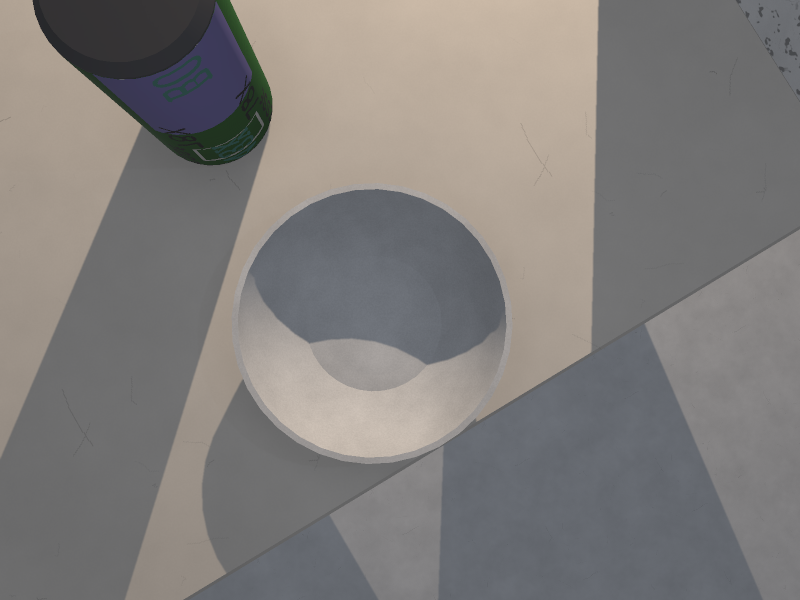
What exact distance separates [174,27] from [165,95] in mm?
30

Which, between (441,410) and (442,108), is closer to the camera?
(441,410)

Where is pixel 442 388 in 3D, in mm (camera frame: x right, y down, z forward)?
(22, 46, 322)

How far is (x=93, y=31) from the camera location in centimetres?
21.9

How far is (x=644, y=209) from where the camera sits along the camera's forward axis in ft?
1.130

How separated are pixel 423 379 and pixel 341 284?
6.7 cm

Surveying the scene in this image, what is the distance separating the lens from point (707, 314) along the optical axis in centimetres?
114.7

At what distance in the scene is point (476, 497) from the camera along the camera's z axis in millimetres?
1118

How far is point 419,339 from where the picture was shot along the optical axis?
0.333 meters

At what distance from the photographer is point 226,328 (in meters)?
0.335

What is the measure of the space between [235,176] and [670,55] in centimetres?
25.3

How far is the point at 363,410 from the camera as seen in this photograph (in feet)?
1.060

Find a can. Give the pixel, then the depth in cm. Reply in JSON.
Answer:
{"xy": [169, 69], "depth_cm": 22.5}

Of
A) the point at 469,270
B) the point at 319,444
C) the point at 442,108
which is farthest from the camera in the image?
the point at 442,108

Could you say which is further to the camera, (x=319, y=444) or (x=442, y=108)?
(x=442, y=108)

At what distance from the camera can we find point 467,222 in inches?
11.96

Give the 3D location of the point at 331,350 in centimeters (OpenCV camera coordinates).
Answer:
(-3.7, 2.7, 33.2)

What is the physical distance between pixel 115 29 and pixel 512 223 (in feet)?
0.692
